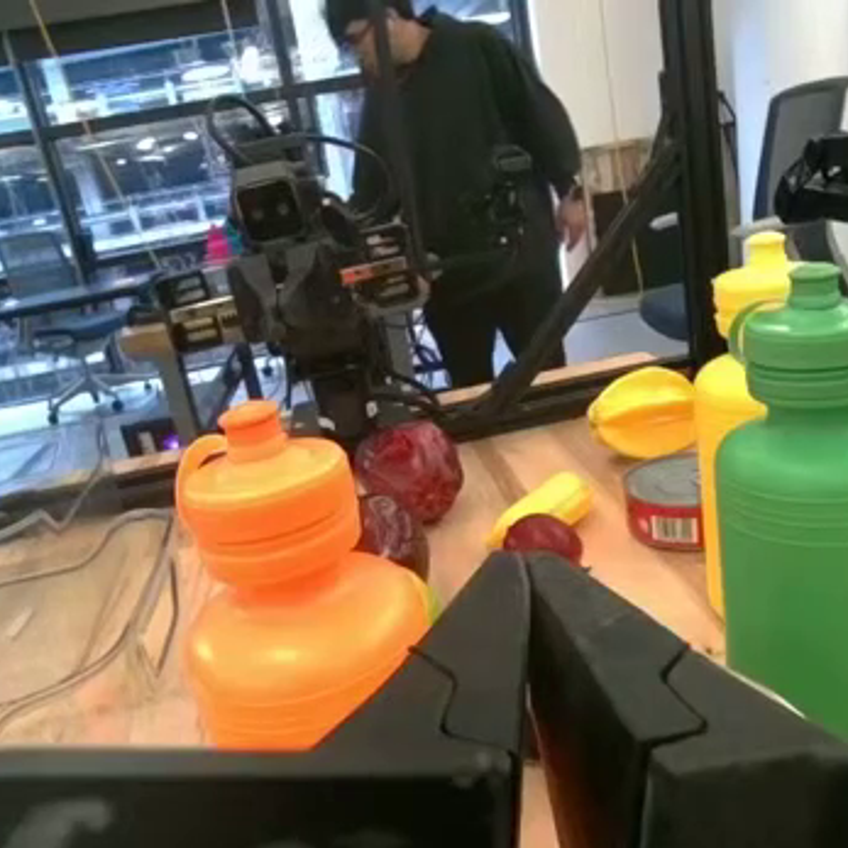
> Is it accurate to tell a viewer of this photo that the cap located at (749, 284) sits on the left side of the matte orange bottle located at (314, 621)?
no
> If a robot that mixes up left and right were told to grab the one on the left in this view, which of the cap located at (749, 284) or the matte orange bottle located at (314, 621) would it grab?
the cap
